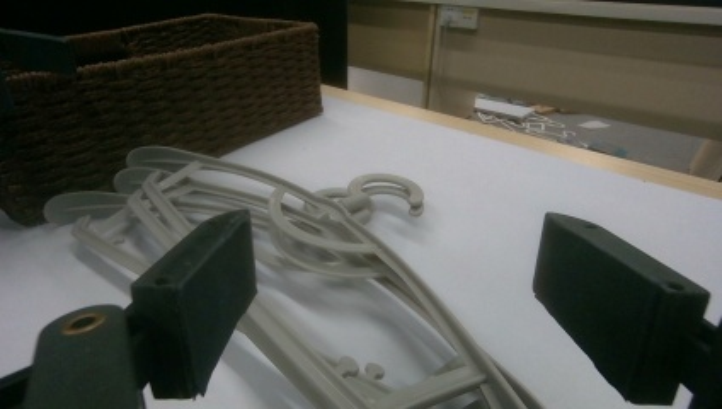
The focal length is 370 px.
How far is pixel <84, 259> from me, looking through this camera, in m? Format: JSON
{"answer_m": 0.292}
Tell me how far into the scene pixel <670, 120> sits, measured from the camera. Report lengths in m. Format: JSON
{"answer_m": 1.323}
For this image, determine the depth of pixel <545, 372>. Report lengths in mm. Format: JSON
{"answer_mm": 211}
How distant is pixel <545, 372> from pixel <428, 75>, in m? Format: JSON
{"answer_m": 1.785}
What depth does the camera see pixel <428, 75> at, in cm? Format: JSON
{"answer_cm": 182.4}
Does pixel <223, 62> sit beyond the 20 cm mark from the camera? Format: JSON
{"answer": true}
